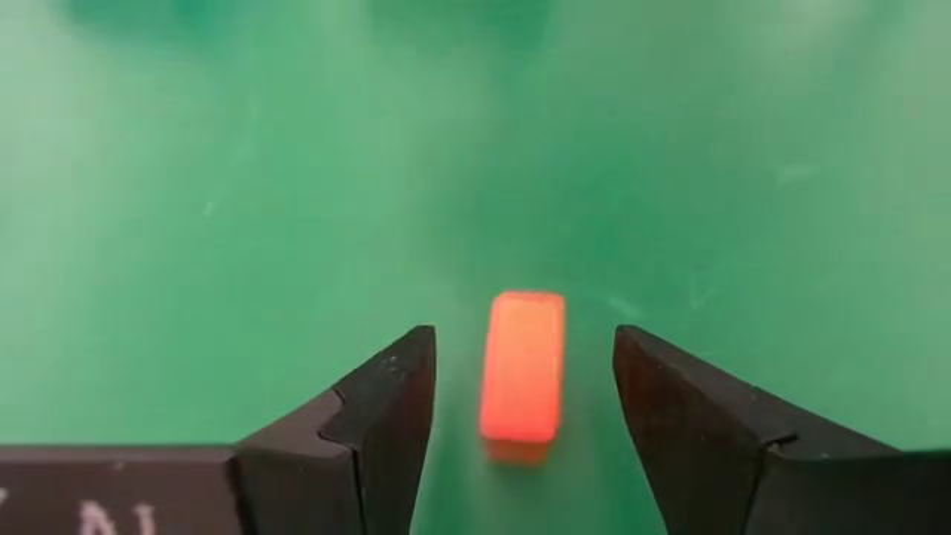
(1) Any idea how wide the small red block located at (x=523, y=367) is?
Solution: Approximately 1.7 cm.
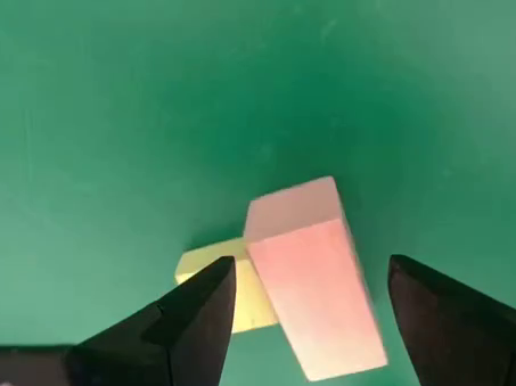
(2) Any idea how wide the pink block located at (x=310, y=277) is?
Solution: Approximately 2.8 cm.
